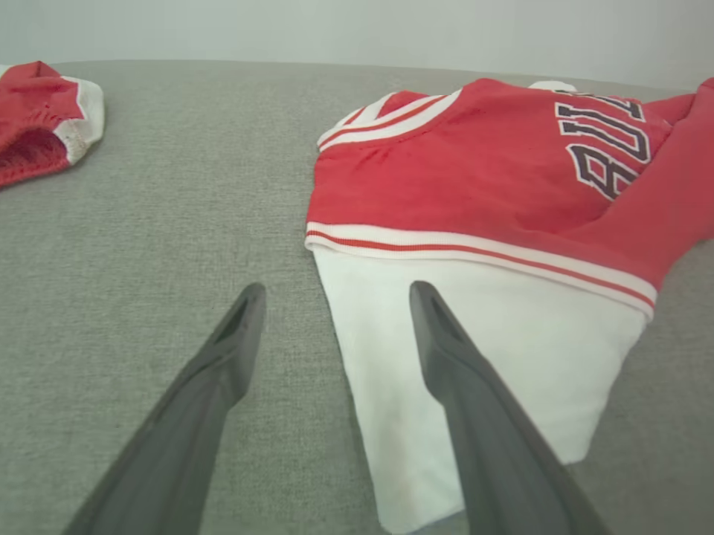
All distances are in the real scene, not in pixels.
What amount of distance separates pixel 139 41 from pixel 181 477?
63.3 cm

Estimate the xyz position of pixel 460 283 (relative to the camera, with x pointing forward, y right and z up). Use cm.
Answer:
(16.4, 4.6, -0.7)

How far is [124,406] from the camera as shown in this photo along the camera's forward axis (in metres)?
0.121

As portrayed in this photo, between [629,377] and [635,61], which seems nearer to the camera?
[629,377]

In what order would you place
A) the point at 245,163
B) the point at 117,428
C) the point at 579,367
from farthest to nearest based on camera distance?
the point at 245,163
the point at 579,367
the point at 117,428

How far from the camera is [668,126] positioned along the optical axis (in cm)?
23.8

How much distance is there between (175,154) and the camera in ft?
0.706

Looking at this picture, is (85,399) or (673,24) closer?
(85,399)

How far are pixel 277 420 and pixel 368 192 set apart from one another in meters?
0.121

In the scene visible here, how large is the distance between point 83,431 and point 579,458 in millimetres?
174

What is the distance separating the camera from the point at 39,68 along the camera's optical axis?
28.4 cm

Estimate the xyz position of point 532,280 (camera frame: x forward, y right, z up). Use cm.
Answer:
(16.6, 7.9, -0.6)

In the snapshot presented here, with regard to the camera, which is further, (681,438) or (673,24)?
(673,24)

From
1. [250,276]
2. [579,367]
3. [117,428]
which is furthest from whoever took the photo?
[250,276]

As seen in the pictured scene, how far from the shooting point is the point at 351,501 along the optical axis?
0.111 metres

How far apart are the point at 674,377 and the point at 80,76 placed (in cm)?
50.1

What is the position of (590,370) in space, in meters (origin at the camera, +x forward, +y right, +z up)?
(0.139, 0.089, -0.039)

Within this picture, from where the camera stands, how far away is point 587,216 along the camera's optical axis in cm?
19.8

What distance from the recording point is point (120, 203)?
0.182m

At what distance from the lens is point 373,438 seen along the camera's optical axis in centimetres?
12.4

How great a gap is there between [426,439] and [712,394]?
131mm

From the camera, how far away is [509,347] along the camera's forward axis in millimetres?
146

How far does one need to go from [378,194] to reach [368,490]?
5.38 inches
